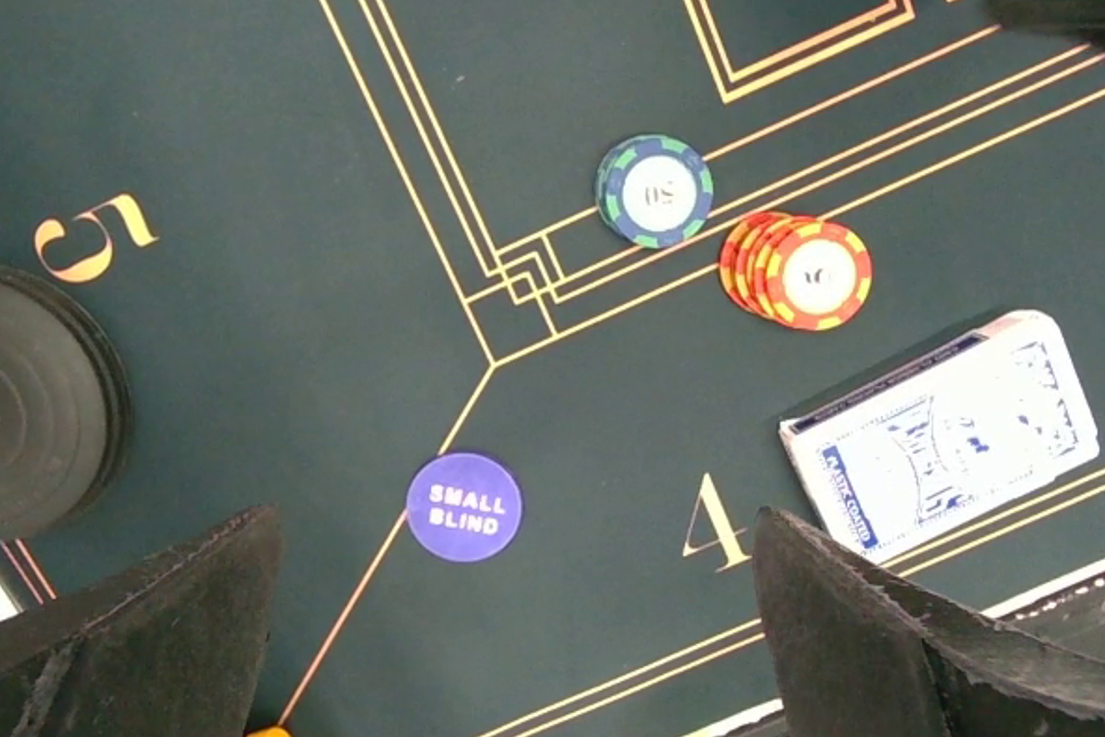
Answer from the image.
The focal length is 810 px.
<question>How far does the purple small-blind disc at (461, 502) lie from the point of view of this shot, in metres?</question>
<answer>Depth: 0.331 metres.</answer>
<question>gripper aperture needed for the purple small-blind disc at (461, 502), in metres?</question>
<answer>0.047 metres, roughly.</answer>
